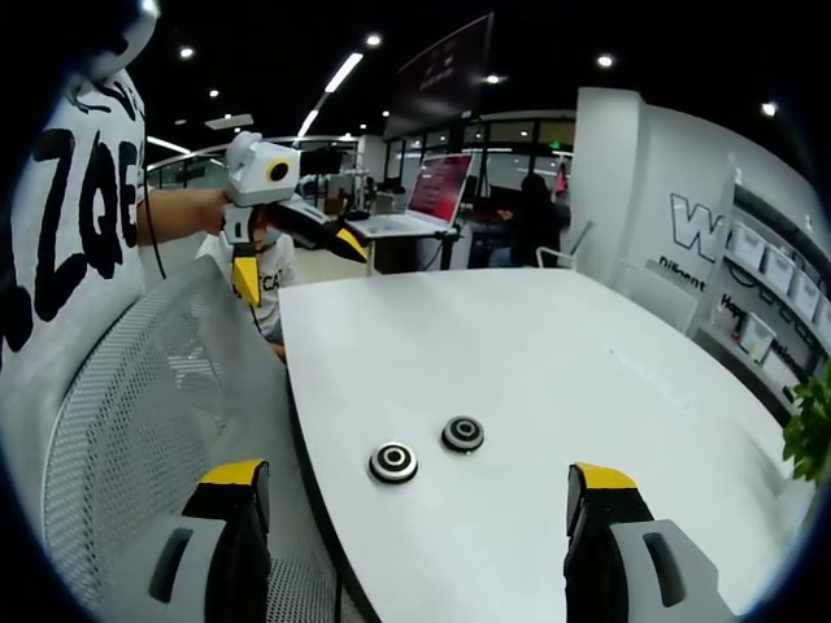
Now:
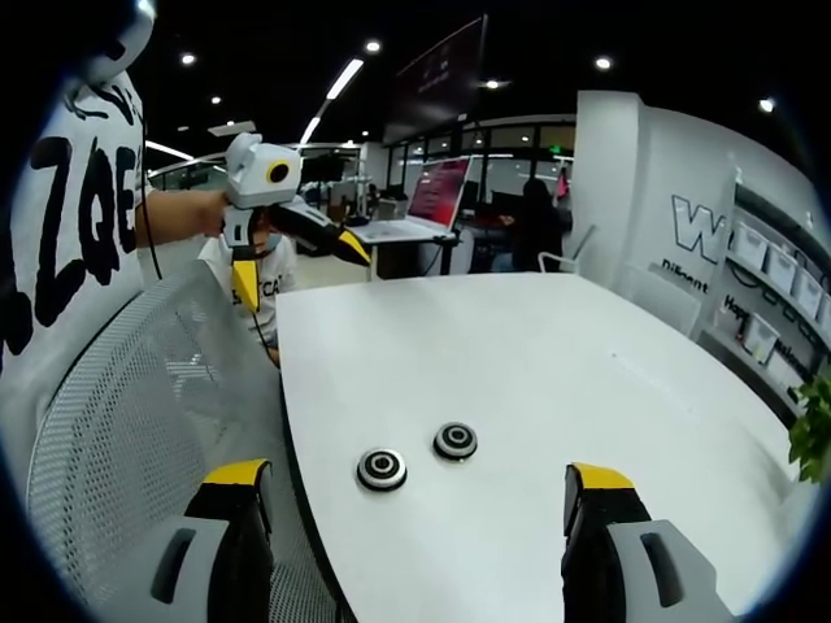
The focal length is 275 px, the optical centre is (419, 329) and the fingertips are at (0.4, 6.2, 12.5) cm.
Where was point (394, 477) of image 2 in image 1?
[406, 469]
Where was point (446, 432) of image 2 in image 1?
[453, 426]
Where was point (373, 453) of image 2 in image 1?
[385, 446]
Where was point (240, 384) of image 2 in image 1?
[243, 379]
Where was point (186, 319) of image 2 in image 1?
[189, 316]
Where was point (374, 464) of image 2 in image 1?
[386, 457]
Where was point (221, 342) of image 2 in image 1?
[223, 336]
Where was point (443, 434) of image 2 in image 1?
[451, 427]
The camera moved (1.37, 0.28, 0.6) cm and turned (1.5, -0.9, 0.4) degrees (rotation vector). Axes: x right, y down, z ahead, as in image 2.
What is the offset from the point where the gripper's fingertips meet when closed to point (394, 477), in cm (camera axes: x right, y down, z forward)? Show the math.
Same point in image 1: (406, 469)
Lens distortion: too large to triangulate
Depth by eye ≈ 21.4 cm
Right of the camera ≈ -2.2 cm
Down from the camera ≈ 12.8 cm
From the fingertips = (right, down, depth) - fingertips = (-2.2, 12.8, 21.4) - (0.4, 6.2, 12.5) = (-2.6, 6.6, 8.9) cm
Would the fingertips close on that exact spot? no
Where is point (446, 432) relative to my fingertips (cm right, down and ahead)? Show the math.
Same point in image 1: (453, 426)
Lens distortion: too large to triangulate
Depth by eye ≈ 26.4 cm
Right of the camera ≈ 2.7 cm
Down from the camera ≈ 10.5 cm
From the fingertips = (right, down, depth) - fingertips = (2.7, 10.5, 26.4) - (0.4, 6.2, 12.5) = (2.3, 4.3, 13.9) cm
Would the fingertips close on that exact spot? no
